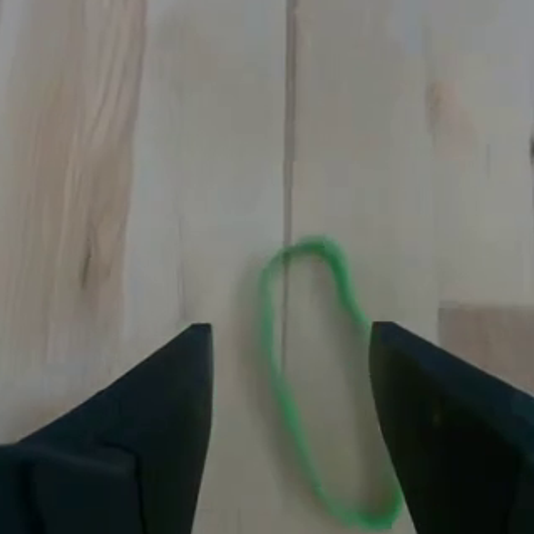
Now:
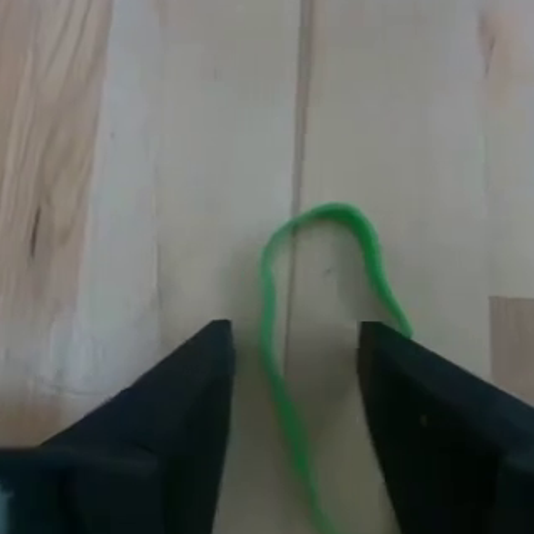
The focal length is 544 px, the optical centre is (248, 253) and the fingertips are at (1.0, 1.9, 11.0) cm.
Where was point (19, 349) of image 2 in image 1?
[78, 359]
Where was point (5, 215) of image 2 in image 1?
[63, 247]
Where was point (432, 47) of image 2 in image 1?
[389, 111]
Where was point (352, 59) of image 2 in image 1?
[327, 123]
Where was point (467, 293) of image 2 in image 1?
[420, 302]
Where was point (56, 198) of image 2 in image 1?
[101, 235]
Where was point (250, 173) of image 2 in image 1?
[250, 214]
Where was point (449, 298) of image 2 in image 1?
[405, 307]
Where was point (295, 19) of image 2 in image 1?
[281, 92]
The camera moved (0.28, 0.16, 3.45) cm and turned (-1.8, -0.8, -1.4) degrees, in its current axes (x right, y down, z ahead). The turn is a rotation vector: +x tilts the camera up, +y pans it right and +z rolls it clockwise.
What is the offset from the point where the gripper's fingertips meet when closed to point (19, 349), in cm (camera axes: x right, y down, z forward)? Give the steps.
Same point in image 1: (78, 359)
Lens distortion: small
Without the rotation = (78, 359) rotated by (1.8, 0.8, 1.4) degrees = (85, 337)
Disparity in x = 85 − 19 = 66 px
Pixels from centre = 85 − 248 = -163 px
Depth = (focal length × move right − pixels from centre × move ahead) / disparity = (544 × 0.28 − (-163) × 3.45) / 66 = (152.32 − (-562.35)) / 66 = 714.67 / 66 = 10.8 cm
Right of the camera = (x − centre x) × depth / focal length = (19 − 248) × 10.8 / 544 = -4.5 cm
Down from the camera = (y − centre y) × depth / focal length = (349 − 253) × 10.8 / 544 = 1.9 cm
Offset = (right, down, depth) − fingertips = (-4.5, 1.9, 10.8) − (1.0, 1.9, 11.0) = (-5.5, 0.0, -0.2) cm
Between the fingers? no
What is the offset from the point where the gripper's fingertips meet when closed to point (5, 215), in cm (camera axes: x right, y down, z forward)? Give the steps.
Same point in image 1: (63, 247)
Lens distortion: small
Without the rotation = (63, 247) rotated by (1.8, 0.8, 1.4) degrees = (72, 226)
Disparity in x = 72 − 5 = 67 px
Pixels from centre = 72 − 248 = -176 px
Depth = (focal length × move right − pixels from centre × move ahead) / disparity = (544 × 0.28 − (-176) × 3.45) / 67 = (152.32 − (-607.2)) / 67 = 759.52 / 67 = 11.3 cm
Right of the camera = (x − centre x) × depth / focal length = (5 − 248) × 11.3 / 544 = -5.0 cm
Down from the camera = (y − centre y) × depth / focal length = (215 − 253) × 11.3 / 544 = -0.8 cm
Offset = (right, down, depth) − fingertips = (-5.0, -0.8, 11.3) − (1.0, 1.9, 11.0) = (-6.0, -2.7, 0.3) cm
Between the fingers? no
